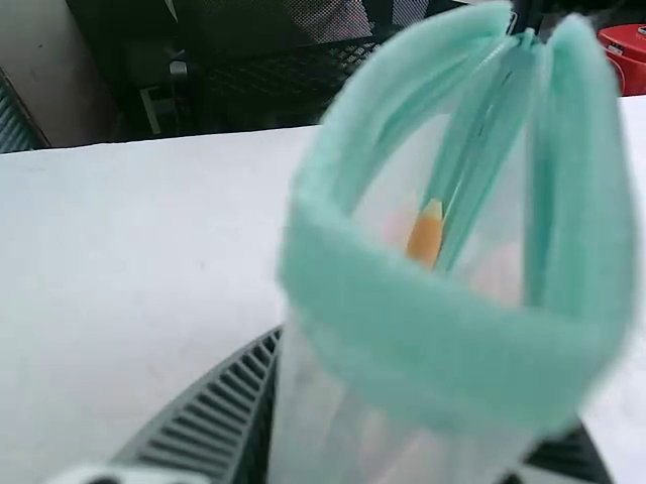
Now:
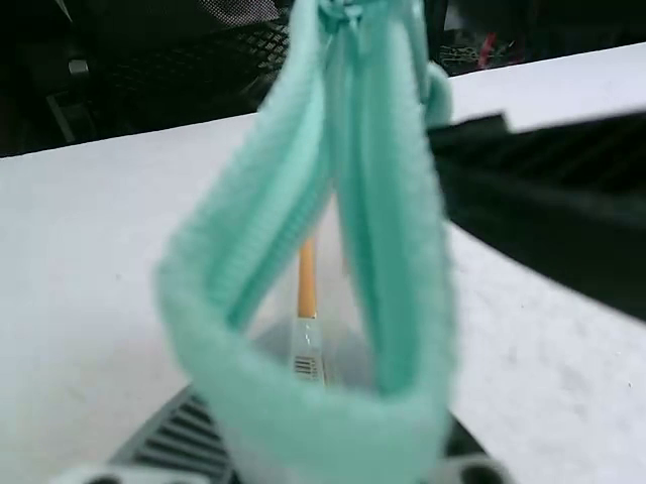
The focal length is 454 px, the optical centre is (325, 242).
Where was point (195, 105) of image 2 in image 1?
[280, 113]
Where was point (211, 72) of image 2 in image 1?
[300, 82]
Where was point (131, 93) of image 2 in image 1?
[224, 96]
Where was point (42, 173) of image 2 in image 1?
[140, 162]
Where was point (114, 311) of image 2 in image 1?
[192, 297]
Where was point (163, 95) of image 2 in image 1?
[252, 101]
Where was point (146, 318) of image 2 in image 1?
[221, 308]
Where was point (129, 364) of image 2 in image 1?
[202, 350]
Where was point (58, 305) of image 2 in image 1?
[142, 285]
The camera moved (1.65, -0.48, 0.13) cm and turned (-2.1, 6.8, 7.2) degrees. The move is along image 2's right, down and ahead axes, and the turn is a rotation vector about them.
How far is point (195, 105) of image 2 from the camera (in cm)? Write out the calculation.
In image 1: (280, 113)
Lens distortion: small
Corrected for the turn = (280, 113) rotated by (2.1, -6.8, -7.2) degrees = (206, 102)
Shift in x = 206 - 195 = 11 px
Pixels from centre = 206 - 325 = -119 px
Depth = (focal length * move right - pixels from centre * move ahead) / shift = (454 * 1.65 - (-119) * 0.13) / 11 = (749.1 - (-15.47)) / 11 = 764.57 / 11 = 69.5 cm
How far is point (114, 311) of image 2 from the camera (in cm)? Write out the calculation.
In image 1: (192, 297)
Lens distortion: small
Corrected for the turn = (192, 297) rotated by (2.1, -6.8, -7.2) degrees = (139, 302)
Shift in x = 139 - 114 = 25 px
Pixels from centre = 139 - 325 = -186 px
Depth = (focal length * move right - pixels from centre * move ahead) / shift = (454 * 1.65 - (-186) * 0.13) / 25 = (749.1 - (-24.18)) / 25 = 773.28 / 25 = 30.9 cm
